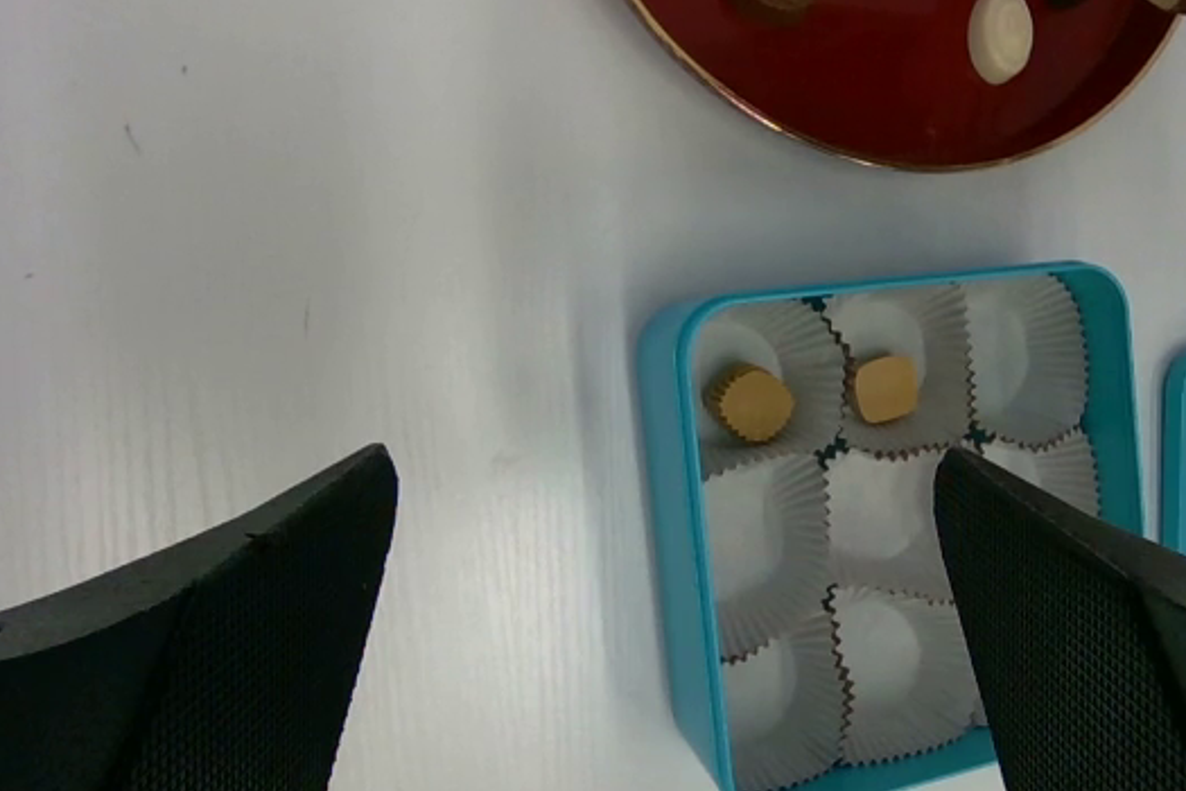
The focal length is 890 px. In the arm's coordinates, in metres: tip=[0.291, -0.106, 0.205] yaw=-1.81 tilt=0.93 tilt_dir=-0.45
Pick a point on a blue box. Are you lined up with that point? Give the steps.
Blue box: at (665, 351)
Going straight down, the gripper lands at: (528, 423)
Offset right in the image ≈ 0.042 m
Offset up in the image ≈ 0.026 m
Image right, in the arm's axes = (cos(yaw), sin(yaw)) = (cos(-1.81), sin(-1.81)) = (-0.237, -0.972)
Image up, in the arm's axes = (-sin(yaw), cos(yaw)) = (0.972, -0.237)
Move = offset right × image right + offset up × image up = 0.042 × (-0.237, -0.972) + 0.026 × (0.972, -0.237) = (0.015, -0.047) m
New position = tip + move = (0.291, -0.106) + (0.015, -0.047) = (0.306, -0.153) m
Distance to move = √(0.015² + (-0.047)²) = 0.049 m
Lined up (within 0.02 m)? 0.049 ≥ 0.02, so no
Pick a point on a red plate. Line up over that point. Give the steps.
Red plate: at (870, 80)
Going straight down, the gripper lands at: (528, 423)
Offset right in the image ≈ 0.137 m
Offset up in the image ≈ 0.139 m
Image right, in the arm's axes = (cos(yaw), sin(yaw)) = (cos(-1.81), sin(-1.81)) = (-0.237, -0.972)
Image up, in the arm's axes = (-sin(yaw), cos(yaw)) = (0.972, -0.237)
Move = offset right × image right + offset up × image up = 0.137 × (-0.237, -0.972) + 0.139 × (0.972, -0.237) = (0.103, -0.166) m
New position = tip + move = (0.291, -0.106) + (0.103, -0.166) = (0.394, -0.272) m
Distance to move = √(0.103² + (-0.166)²) = 0.195 m
Lined up to begin with (within 0.02 m)? 0.195 ≥ 0.02, so no
